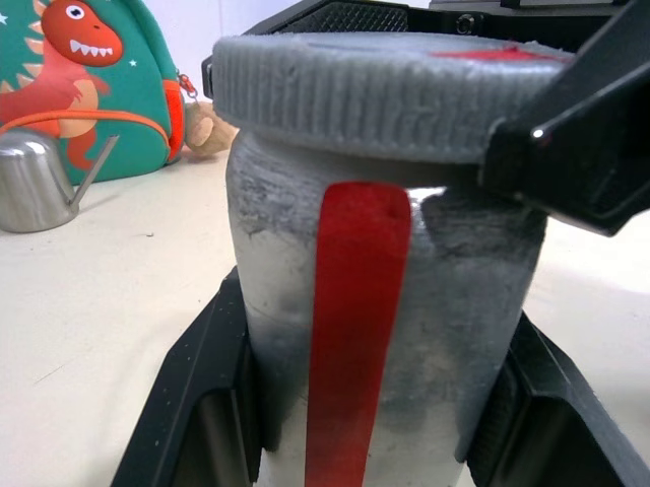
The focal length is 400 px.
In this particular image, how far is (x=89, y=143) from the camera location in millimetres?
426

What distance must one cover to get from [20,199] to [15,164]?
0.031m

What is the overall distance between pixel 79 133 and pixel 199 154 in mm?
182

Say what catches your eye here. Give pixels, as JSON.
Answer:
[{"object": "jar", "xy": [376, 336]}]

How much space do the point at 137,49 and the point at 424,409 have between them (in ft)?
1.583

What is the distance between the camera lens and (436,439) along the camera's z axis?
6.4cm

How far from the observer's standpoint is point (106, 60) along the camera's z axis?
0.412 m

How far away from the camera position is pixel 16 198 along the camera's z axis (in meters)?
0.344

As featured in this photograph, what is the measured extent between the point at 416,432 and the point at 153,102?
479mm

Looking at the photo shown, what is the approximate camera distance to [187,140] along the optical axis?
0.508 m

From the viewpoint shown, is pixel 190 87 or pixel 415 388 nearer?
pixel 415 388

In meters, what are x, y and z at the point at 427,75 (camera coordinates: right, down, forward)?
(0.013, -0.021, 0.050)

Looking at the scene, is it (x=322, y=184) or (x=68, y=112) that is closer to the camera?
(x=322, y=184)

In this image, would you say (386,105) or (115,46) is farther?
(115,46)

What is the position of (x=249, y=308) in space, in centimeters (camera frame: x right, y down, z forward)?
(-1.2, 1.0, 6.3)

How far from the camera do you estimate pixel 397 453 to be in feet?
0.208

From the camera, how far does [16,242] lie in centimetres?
34.6

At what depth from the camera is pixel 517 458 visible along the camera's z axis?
60 millimetres
